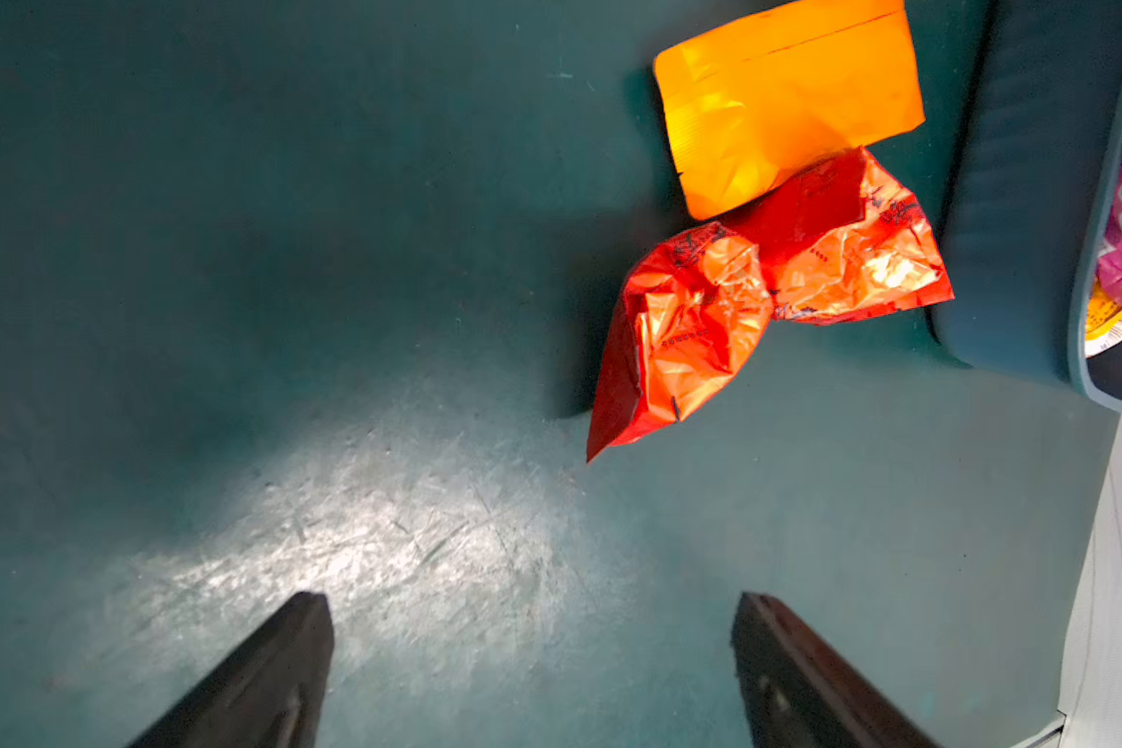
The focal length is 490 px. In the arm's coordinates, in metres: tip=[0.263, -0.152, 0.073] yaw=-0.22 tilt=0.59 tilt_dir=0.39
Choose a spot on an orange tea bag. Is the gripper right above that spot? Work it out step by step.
Orange tea bag: pixel (786, 86)
Spot straight below the gripper: (436, 496)
Offset right in the image ≈ 0.123 m
Offset up in the image ≈ 0.126 m
Image right, in the arm's axes = (cos(yaw), sin(yaw)) = (cos(-0.22), sin(-0.22)) = (0.976, -0.218)
Image up, in the arm's axes = (-sin(yaw), cos(yaw)) = (0.218, 0.976)
Move = offset right × image right + offset up × image up = 0.123 × (0.976, -0.218) + 0.126 × (0.218, 0.976) = (0.148, 0.096) m
Target = tip + move = (0.263, -0.152) + (0.148, 0.096) = (0.411, -0.056) m
Length of the move = √(0.148² + 0.096²) = 0.176 m
Lined up (within 0.02 m)? 0.176 ≥ 0.02, so no
